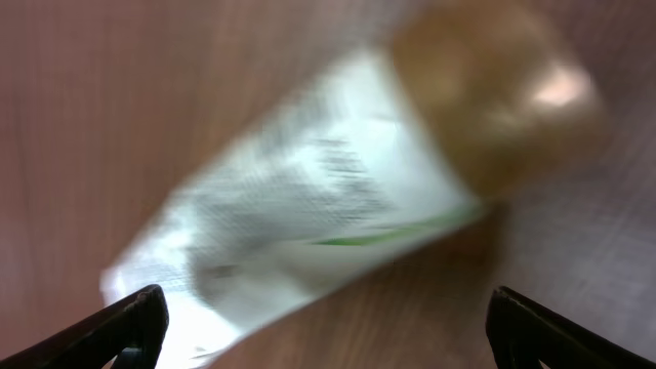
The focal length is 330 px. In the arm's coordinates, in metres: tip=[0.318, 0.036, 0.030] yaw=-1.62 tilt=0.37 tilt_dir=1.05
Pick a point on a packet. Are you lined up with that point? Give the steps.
Packet: pixel (297, 205)
Spot straight below the gripper: (359, 245)
Error right in the picture ~ -0.026 m
Error up in the picture ~ 0.014 m
Picture right, in the arm's axes = (cos(yaw), sin(yaw)) = (cos(-1.62), sin(-1.62)) = (-0.049, -0.999)
Picture up, in the arm's axes = (-sin(yaw), cos(yaw)) = (0.999, -0.049)
Move = error right * picture right + error up * picture up = -0.026 * (-0.049, -0.999) + 0.014 * (0.999, -0.049) = (0.015, 0.025) m
Target = tip + move = (0.318, 0.036) + (0.015, 0.025) = (0.333, 0.061) m
Distance to move = sqrt(0.015**2 + 0.025**2) = 0.029 m
Lined up (within 0.02 m)? 0.029 >= 0.02, so no
